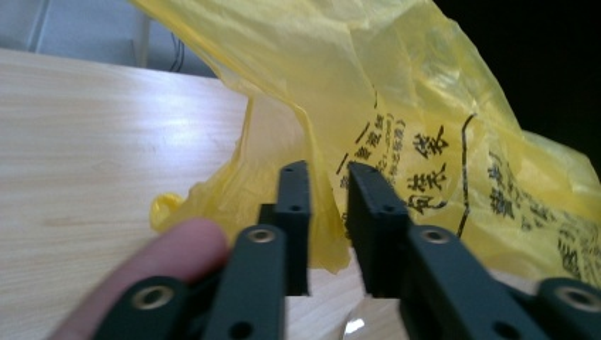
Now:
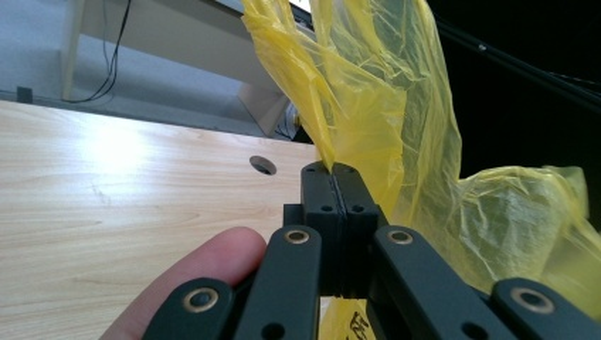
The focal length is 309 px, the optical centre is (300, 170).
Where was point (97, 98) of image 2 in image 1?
hidden
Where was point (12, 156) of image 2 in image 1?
[143, 110]
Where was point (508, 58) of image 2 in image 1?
out of view
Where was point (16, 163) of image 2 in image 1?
[147, 115]
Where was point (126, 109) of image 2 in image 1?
hidden
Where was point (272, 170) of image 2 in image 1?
hidden
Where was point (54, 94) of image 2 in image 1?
hidden
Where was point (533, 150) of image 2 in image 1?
out of view
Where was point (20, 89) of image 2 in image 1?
hidden
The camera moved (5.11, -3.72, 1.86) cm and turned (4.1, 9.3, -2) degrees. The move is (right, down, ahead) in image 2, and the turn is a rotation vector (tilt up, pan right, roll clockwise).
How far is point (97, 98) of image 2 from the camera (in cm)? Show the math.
In image 1: hidden, so can't triangulate
Estimated depth ≈ 148.1 cm
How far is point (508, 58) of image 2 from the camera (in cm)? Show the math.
In image 1: out of view, so can't triangulate
Estimated depth ≈ 106.6 cm
